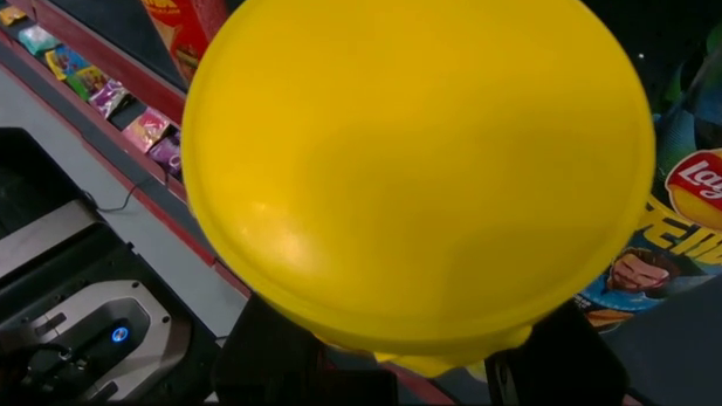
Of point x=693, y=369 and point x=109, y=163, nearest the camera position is point x=693, y=369.
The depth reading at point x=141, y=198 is 139.2 cm.
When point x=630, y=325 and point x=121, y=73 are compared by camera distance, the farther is point x=121, y=73.
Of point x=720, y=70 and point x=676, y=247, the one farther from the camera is point x=676, y=247.
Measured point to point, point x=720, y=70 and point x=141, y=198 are 154.9 cm apart.
